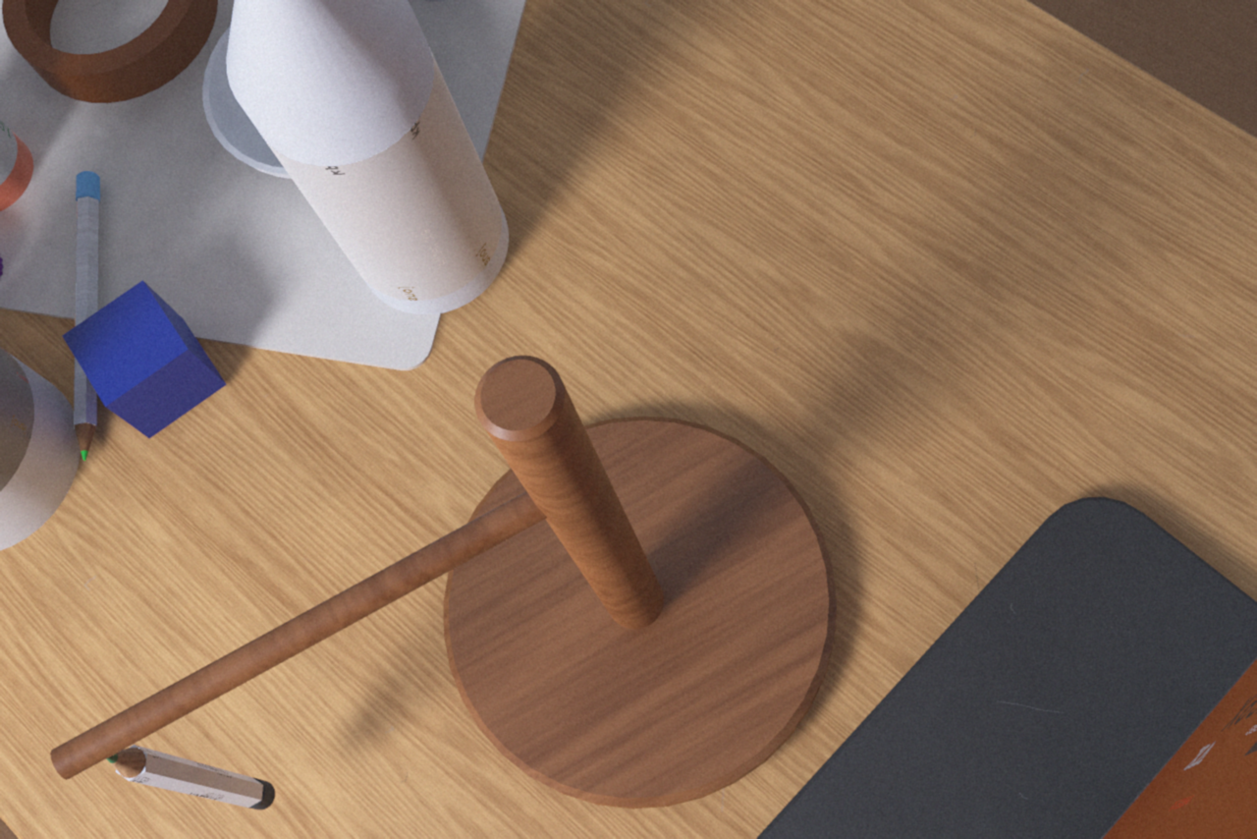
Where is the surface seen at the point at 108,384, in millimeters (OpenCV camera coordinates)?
(-217, -15, 596)

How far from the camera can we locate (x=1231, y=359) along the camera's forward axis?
58.2 centimetres

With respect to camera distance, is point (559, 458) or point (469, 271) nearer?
point (559, 458)

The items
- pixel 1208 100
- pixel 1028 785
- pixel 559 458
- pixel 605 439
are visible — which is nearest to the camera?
pixel 559 458

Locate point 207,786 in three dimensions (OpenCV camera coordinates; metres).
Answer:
(-0.142, 0.124, 0.481)

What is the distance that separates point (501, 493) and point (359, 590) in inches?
6.99

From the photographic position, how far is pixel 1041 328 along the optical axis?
59.7 cm

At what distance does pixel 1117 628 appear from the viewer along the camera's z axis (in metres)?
0.542

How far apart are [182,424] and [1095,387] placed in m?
0.393

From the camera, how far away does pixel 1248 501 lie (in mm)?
561

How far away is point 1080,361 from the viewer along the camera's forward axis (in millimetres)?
590

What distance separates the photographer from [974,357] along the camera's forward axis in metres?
0.597

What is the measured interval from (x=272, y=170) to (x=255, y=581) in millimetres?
180

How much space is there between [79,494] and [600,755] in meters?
0.264

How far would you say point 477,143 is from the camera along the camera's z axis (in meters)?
0.661

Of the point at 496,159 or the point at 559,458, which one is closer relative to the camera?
the point at 559,458

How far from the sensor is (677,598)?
1.850ft

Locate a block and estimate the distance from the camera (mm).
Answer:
(143, 360), 598 mm
